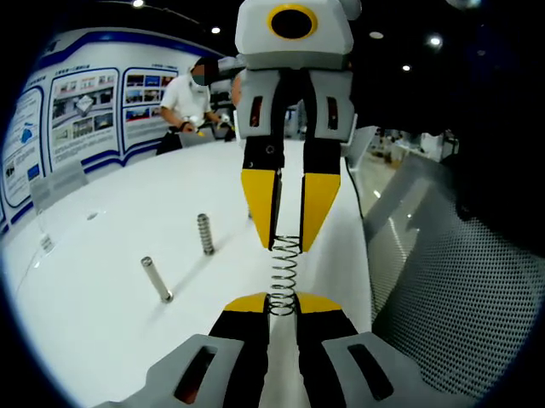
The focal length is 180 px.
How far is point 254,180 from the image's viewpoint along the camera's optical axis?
3.93 inches

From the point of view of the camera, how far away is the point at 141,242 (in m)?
0.23

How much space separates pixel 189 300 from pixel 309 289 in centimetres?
13.2

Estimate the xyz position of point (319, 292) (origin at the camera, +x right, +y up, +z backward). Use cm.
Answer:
(4.6, -9.3, -18.0)

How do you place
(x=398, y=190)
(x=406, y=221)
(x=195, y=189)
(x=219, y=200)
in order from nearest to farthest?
(x=406, y=221) → (x=398, y=190) → (x=219, y=200) → (x=195, y=189)

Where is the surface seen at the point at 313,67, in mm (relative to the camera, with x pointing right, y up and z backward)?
(25, 99, -96)

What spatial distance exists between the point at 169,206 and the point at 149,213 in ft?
0.16

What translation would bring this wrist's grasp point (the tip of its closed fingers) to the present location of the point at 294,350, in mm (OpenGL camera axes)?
(11, -64, -5)

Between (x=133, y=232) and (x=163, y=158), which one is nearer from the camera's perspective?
(x=133, y=232)

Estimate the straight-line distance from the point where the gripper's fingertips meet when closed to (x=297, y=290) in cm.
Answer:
7.7

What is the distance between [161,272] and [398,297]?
29.9 cm

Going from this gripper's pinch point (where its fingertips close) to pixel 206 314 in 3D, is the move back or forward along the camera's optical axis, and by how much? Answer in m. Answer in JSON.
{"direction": "forward", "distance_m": 0.031}

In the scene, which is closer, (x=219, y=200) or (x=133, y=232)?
(x=133, y=232)

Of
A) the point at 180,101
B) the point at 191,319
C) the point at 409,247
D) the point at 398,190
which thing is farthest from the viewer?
the point at 180,101

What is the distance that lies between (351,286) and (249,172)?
0.570 feet

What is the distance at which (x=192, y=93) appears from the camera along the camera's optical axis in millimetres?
1042

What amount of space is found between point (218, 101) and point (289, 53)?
8.715ft

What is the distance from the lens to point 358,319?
0.14 m

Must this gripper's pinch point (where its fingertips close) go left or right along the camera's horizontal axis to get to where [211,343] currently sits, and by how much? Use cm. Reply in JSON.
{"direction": "left", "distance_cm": 3.0}

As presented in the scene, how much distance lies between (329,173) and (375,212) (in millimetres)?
263

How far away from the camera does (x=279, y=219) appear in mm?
316

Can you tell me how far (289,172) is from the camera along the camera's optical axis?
1.932 ft

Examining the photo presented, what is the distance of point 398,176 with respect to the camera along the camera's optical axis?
0.26 m

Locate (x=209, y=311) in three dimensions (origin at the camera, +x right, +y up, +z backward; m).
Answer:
(-0.068, -0.103, -0.151)

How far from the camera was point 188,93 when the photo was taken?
1021 millimetres

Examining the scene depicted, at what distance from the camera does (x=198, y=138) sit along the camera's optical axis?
4.345 feet

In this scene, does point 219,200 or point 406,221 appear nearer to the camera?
point 406,221
